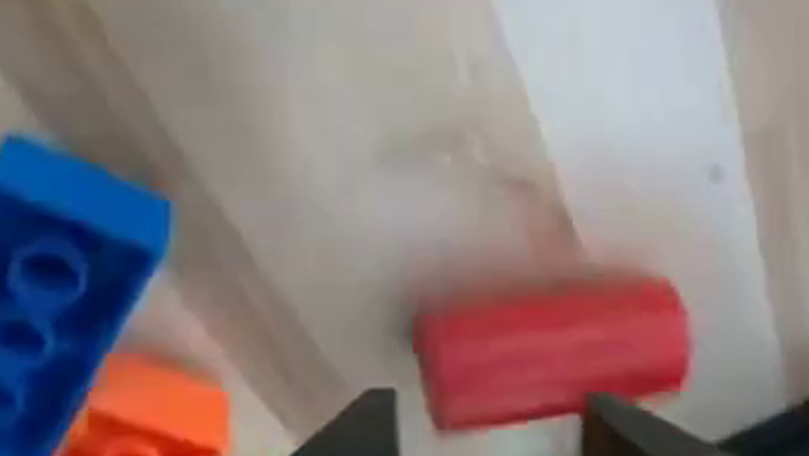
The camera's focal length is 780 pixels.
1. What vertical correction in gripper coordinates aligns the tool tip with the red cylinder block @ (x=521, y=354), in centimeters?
The up/down offset of the red cylinder block @ (x=521, y=354) from the tool axis, in the gripper's own frame, is 2.1 cm down.
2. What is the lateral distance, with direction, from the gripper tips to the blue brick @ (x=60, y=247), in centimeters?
Close to 7.4 cm to the left.
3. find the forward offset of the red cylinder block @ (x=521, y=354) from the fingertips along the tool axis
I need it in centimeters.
The red cylinder block @ (x=521, y=354) is 6.7 cm ahead.
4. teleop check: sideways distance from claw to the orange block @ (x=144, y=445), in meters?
Approximately 0.071 m to the left.
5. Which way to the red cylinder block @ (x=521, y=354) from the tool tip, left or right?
Right, I think.
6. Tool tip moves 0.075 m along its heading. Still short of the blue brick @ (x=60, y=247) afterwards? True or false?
False
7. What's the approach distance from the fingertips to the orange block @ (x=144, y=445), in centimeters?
Looks like 4.7 cm.
